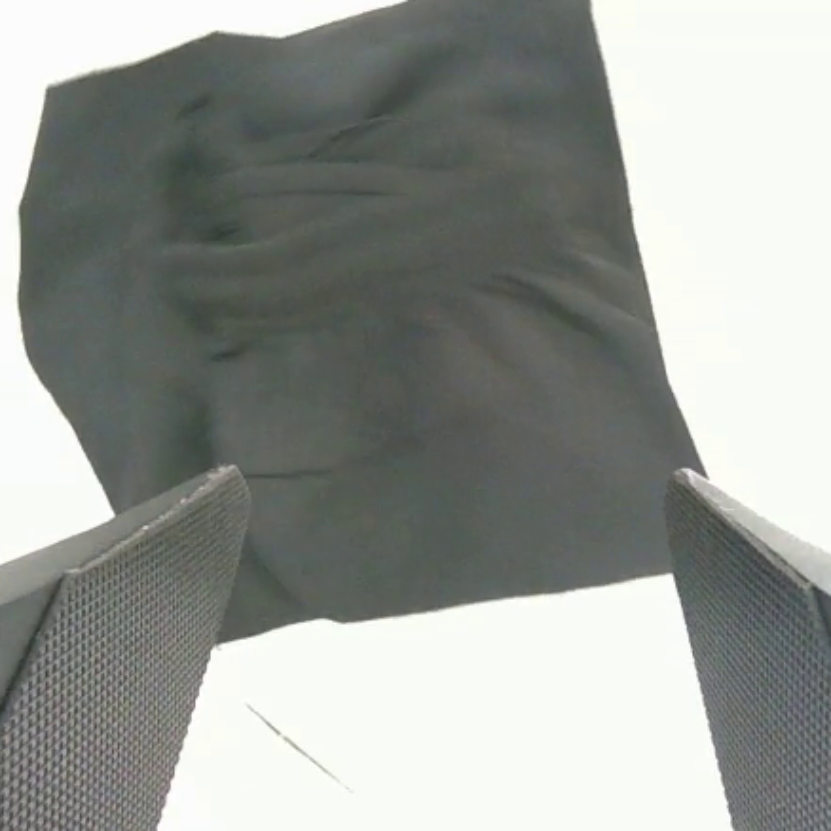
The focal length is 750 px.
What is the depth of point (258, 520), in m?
0.338
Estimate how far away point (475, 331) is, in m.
0.337
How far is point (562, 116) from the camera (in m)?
0.338
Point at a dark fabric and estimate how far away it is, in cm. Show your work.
Location: (329, 260)
Edge pixels: (52, 392), (639, 257)
Apparent span = √((639 − 52)² + (392 − 257)²) = 602 px
Physical span ≈ 28.1 cm
Depth = focal length × physical span ÷ apparent span = 750 × 28.1 ÷ 602 = 35.0 cm
